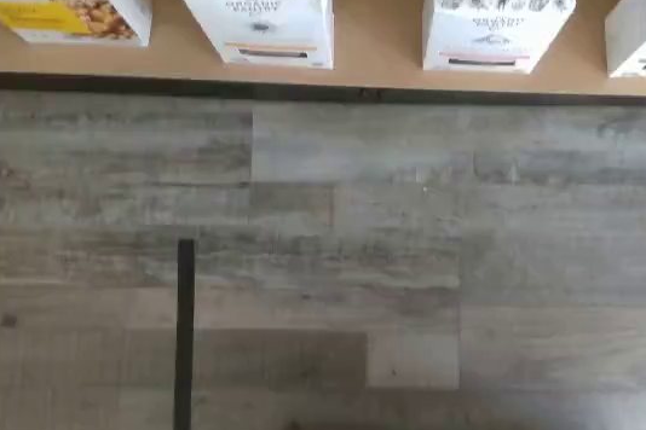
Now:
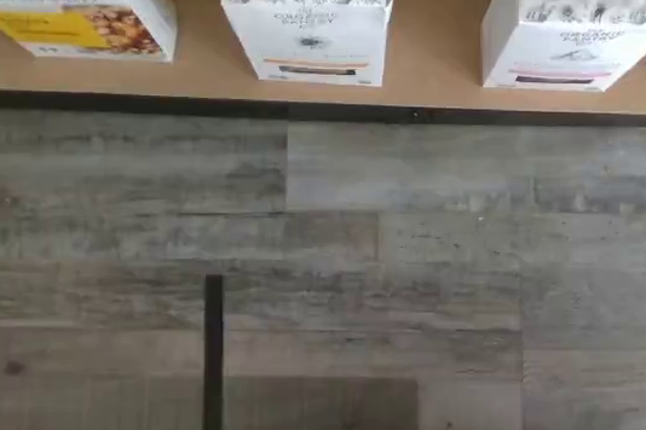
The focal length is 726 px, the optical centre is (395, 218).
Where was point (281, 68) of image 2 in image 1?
[241, 51]
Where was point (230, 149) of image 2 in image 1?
[201, 126]
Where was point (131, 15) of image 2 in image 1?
[107, 3]
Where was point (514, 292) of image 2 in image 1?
[454, 255]
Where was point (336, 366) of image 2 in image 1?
[295, 320]
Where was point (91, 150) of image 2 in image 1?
[78, 127]
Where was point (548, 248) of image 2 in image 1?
[485, 215]
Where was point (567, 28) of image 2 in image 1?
[478, 14]
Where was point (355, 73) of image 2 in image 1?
[306, 55]
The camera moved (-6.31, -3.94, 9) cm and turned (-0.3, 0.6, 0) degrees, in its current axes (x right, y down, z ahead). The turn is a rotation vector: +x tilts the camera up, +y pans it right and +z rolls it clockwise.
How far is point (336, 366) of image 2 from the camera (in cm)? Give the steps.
Same point in image 1: (295, 320)
Lens distortion: small
With the camera's turn undone = (295, 320) rotated by (0.3, -0.6, 0) degrees = (287, 316)
Shift in y = 316 − 366 = -50 px
Pixels from centre = 316 − 218 = 98 px
Depth = (focal length × move down − pixels from centre × move ahead) / shift = (726 × (-3.94) − 98 × 9) / (-50) = (-2860.44 − 882) / (-50) = -3742.44 / (-50) = 74.8 cm
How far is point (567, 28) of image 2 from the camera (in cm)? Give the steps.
Same point in image 1: (478, 14)
Lens distortion: small
With the camera's turn undone = (478, 14) rotated by (0.3, -0.6, 0) degrees = (470, 10)
Shift in x = 470 − 567 = -97 px
Pixels from centre = 470 − 395 = 75 px
Depth = (focal length × move right − pixels from centre × move ahead) / shift = (726 × (-6.31) − 75 × 9) / (-97) = (-4581.06 − 675) / (-97) = -5256.06 / (-97) = 54.2 cm
